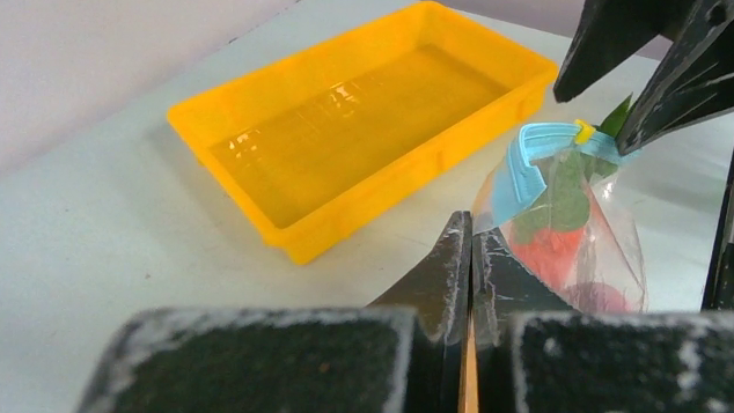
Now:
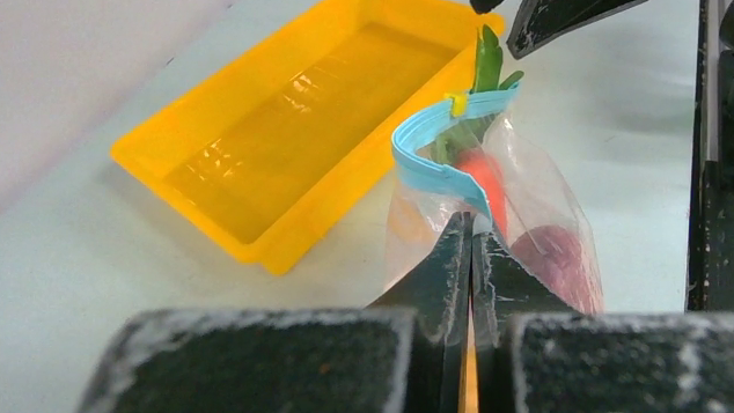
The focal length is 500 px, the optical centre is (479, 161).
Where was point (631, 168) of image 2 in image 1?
[654, 234]
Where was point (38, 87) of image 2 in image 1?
[113, 41]
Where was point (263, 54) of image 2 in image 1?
[324, 53]
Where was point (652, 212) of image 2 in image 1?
[668, 281]
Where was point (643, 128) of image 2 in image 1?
[671, 199]
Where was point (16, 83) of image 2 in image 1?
[96, 34]
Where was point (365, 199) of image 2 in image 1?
[393, 210]
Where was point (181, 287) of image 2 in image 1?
[203, 256]
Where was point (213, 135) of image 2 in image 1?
[261, 119]
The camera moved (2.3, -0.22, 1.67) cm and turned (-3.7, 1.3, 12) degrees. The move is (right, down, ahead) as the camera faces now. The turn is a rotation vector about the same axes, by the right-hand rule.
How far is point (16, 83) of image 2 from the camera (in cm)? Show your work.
Same point in image 1: (96, 34)
Lens distortion: small
Corrected for the turn = (96, 34) rotated by (3.7, -1.3, -12) degrees = (50, 84)
Parallax in x = 50 - 16 = 34 px
Pixels from centre = 50 - 479 = -429 px
Depth = (focal length * move right - pixels from centre * move ahead) / parallax = (500 * 2.3 - (-429) * 1.67) / 34 = (1150 - (-716.43)) / 34 = 1866.43 / 34 = 54.9 cm
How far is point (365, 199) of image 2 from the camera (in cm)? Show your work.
Same point in image 1: (393, 210)
Lens distortion: small
Corrected for the turn = (393, 210) rotated by (3.7, -1.3, -12) degrees = (391, 196)
Parallax in x = 391 - 365 = 26 px
Pixels from centre = 391 - 479 = -88 px
Depth = (focal length * move right - pixels from centre * move ahead) / parallax = (500 * 2.3 - (-88) * 1.67) / 26 = (1150 - (-146.96)) / 26 = 1296.96 / 26 = 49.9 cm
